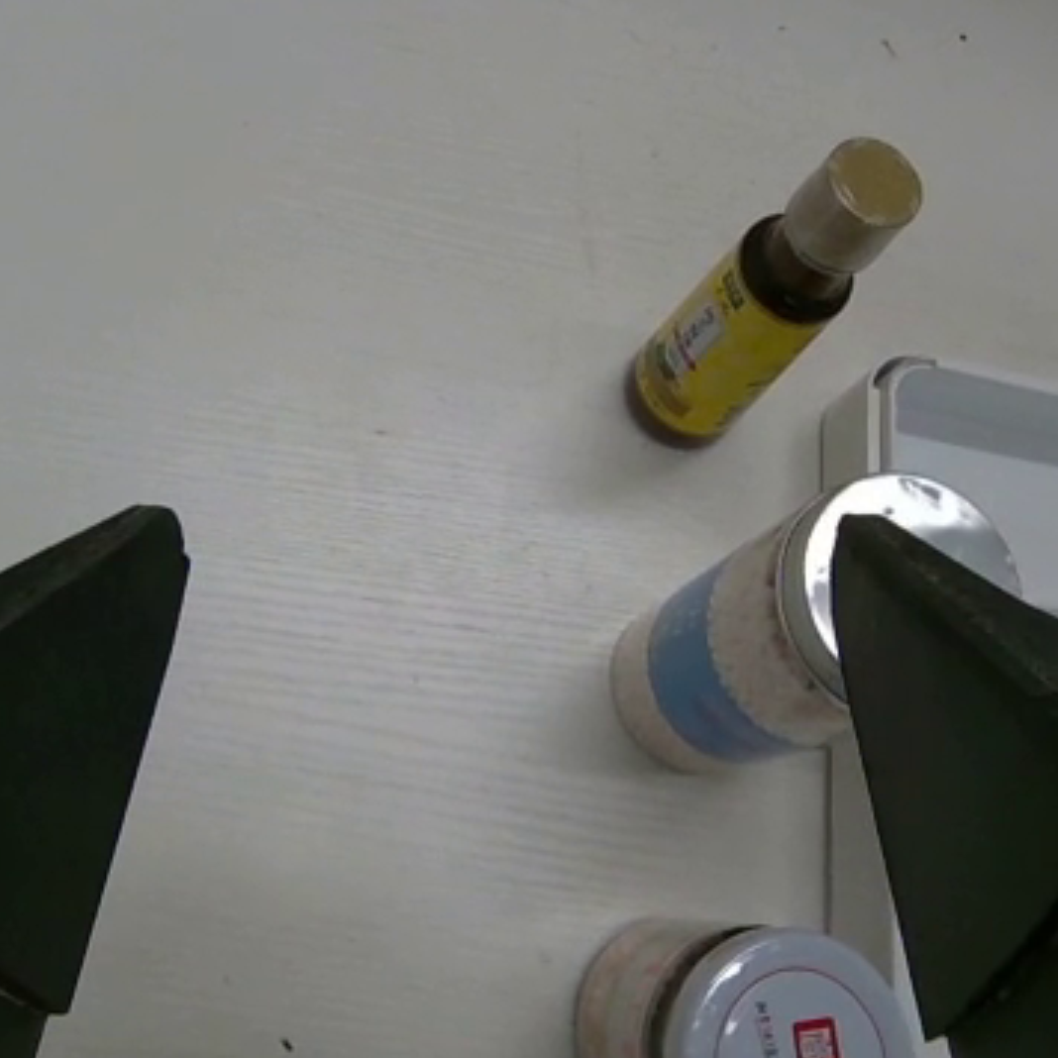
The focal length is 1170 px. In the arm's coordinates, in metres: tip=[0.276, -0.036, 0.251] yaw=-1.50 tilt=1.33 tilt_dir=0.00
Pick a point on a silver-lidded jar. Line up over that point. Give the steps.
Silver-lidded jar: at (726, 676)
Going straight down, the gripper lands at: (317, 773)
Gap right in the picture ≈ 0.095 m
Gap up in the picture ≈ 0.017 m
Picture right, in the arm's axes = (cos(yaw), sin(yaw)) = (cos(-1.50), sin(-1.50)) = (0.071, -0.997)
Picture up, in the arm's axes = (-sin(yaw), cos(yaw)) = (0.997, 0.071)
Move = gap right × picture right + gap up × picture up = 0.095 × (0.071, -0.997) + 0.017 × (0.997, 0.071) = (0.024, -0.094) m
Target = tip + move = (0.276, -0.036) + (0.024, -0.094) = (0.300, -0.130) m
Distance to move = √(0.024² + (-0.094)²) = 0.097 m
Lined up to begin with (within 0.02 m)? 0.097 ≥ 0.02, so no
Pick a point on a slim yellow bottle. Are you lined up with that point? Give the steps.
Slim yellow bottle: at (780, 289)
Going straight down, the gripper lands at: (317, 773)
Gap right in the picture ≈ 0.111 m
Gap up in the picture ≈ 0.125 m
Picture right, in the arm's axes = (cos(yaw), sin(yaw)) = (cos(-1.50), sin(-1.50)) = (0.071, -0.997)
Picture up, in the arm's axes = (-sin(yaw), cos(yaw)) = (0.997, 0.071)
Move = gap right × picture right + gap up × picture up = 0.111 × (0.071, -0.997) + 0.125 × (0.997, 0.071) = (0.133, -0.102) m
Target = tip + move = (0.276, -0.036) + (0.133, -0.102) = (0.409, -0.138) m
Distance to move = √(0.133² + (-0.102)²) = 0.168 m
Lined up (within 0.02 m)? 0.168 ≥ 0.02, so no
